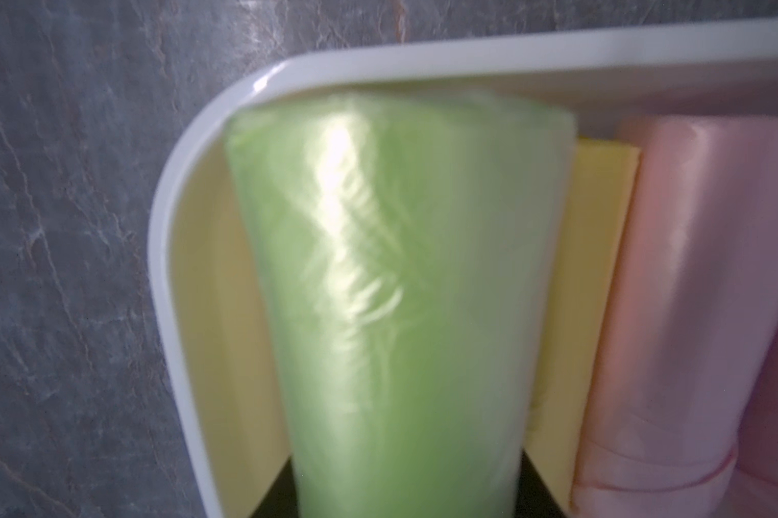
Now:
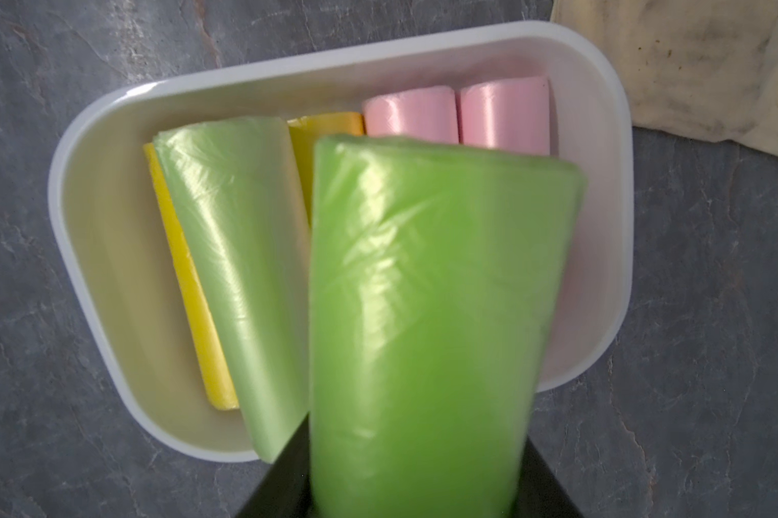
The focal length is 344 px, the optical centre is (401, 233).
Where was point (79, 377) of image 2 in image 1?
[161, 401]
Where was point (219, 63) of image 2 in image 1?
[402, 28]
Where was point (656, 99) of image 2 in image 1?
out of view
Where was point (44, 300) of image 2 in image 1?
[134, 307]
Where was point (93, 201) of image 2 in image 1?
[214, 234]
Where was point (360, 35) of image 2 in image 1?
[638, 1]
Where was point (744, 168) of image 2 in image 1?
out of view
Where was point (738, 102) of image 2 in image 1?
out of view
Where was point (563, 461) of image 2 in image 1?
out of view
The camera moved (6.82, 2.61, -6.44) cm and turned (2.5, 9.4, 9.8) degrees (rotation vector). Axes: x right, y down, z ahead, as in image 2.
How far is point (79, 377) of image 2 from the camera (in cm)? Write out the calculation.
Same point in image 1: (161, 401)
Lens distortion: small, but non-square pixels can throw off triangulation
Depth: about 21.7 cm
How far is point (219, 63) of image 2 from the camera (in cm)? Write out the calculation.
Same point in image 1: (402, 28)
Lens distortion: small, but non-square pixels can throw off triangulation
Depth: about 18.6 cm
